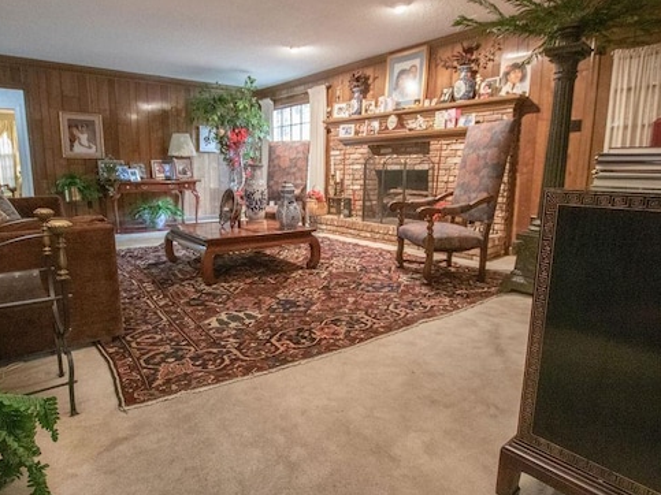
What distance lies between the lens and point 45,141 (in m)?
5.55

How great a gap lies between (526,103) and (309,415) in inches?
153

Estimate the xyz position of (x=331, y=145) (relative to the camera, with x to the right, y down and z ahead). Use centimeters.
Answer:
(1, -157, 609)

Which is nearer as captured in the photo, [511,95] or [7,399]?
[7,399]

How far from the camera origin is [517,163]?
167 inches

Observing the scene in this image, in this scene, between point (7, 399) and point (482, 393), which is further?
point (482, 393)

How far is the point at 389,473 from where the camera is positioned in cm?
116

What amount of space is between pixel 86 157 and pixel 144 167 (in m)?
0.83

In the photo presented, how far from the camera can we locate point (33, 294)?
4.89ft

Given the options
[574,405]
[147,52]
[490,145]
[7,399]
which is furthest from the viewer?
[147,52]

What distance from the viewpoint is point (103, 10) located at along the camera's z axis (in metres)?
3.68

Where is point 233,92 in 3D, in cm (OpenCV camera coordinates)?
(-167, -266, 670)

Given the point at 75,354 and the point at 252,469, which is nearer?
the point at 252,469

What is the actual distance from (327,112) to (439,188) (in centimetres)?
233

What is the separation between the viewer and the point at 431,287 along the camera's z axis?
117 inches

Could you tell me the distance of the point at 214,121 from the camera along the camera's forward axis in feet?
20.8

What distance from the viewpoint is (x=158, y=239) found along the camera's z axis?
5022mm

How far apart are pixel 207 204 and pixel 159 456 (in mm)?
6470

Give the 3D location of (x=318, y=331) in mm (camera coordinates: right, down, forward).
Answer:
(-69, 450, 2136)

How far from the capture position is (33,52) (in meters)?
4.98

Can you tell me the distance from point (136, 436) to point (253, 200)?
8.35 ft

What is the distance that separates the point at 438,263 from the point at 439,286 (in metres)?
0.71

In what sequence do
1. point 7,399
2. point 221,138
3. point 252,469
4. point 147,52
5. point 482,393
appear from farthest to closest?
point 221,138 > point 147,52 > point 482,393 > point 252,469 > point 7,399
